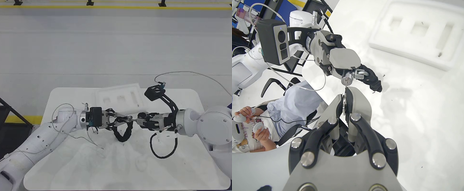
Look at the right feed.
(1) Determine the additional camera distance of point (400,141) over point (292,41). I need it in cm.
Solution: Approximately 16.2 cm.
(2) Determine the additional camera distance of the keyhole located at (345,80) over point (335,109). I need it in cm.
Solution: Approximately 5.1 cm.
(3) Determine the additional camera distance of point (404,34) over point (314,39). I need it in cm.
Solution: Approximately 13.2 cm.
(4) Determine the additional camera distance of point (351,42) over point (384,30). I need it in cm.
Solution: Approximately 10.1 cm.
